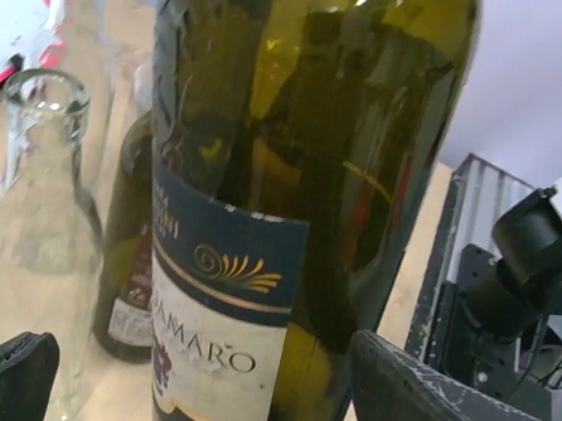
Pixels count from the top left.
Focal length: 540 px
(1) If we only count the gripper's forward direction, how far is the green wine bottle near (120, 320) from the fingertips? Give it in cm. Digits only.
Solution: 13.5
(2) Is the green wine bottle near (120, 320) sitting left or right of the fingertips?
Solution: left
